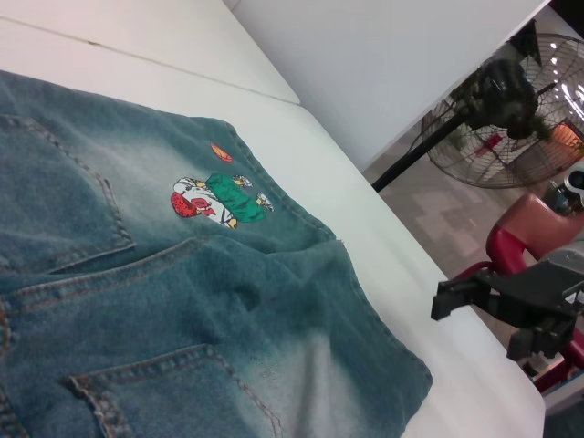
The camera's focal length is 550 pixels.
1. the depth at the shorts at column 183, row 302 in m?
0.329 m
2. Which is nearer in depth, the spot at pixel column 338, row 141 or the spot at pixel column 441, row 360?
the spot at pixel column 441, row 360
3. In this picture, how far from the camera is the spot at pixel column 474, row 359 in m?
0.687 m
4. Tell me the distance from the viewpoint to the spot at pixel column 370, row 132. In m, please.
0.953 m
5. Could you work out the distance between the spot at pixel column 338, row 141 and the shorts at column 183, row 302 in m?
0.689 m
